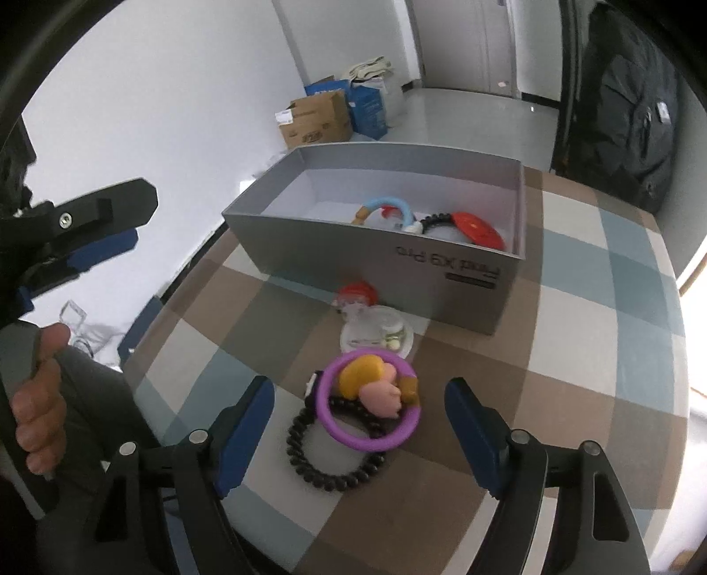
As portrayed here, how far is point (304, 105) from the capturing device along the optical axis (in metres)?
0.82

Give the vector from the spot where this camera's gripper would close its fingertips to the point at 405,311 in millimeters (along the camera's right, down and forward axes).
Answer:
(26, -34, 32)

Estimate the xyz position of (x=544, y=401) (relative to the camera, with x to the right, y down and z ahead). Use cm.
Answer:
(9.6, 4.9, 11.3)

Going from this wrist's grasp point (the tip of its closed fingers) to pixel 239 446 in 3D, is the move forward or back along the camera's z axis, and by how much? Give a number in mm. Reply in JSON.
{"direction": "back", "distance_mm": 57}

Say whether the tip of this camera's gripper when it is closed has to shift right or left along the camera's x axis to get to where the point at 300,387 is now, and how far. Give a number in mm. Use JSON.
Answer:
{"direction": "left", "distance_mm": 36}

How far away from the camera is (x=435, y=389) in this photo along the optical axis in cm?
13.3

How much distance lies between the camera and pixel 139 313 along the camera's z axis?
2.406ft

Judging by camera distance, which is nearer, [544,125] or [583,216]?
[583,216]

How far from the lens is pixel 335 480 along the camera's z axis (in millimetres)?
110

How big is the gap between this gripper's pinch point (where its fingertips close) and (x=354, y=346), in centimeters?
2.8

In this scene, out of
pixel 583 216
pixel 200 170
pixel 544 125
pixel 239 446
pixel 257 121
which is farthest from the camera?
pixel 544 125

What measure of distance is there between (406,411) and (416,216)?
0.492 feet

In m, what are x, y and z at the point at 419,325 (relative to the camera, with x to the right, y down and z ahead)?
(0.034, 0.010, 0.156)

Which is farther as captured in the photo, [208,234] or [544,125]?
[544,125]

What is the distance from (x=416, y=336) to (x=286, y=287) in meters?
0.10

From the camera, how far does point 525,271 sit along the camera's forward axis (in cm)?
15.9

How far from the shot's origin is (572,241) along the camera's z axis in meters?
0.16

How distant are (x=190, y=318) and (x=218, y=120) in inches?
37.92

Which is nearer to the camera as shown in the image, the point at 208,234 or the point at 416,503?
the point at 416,503

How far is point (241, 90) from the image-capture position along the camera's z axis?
0.74 m

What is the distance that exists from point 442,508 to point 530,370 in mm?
84

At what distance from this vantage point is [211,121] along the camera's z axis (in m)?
0.71

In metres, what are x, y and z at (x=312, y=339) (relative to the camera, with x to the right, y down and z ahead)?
(-0.030, 0.020, 0.165)

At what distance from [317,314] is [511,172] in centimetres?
15.9

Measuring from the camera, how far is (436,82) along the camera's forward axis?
1692mm

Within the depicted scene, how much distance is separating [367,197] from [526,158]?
3.906 ft

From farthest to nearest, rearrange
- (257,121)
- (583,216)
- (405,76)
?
(405,76)
(257,121)
(583,216)
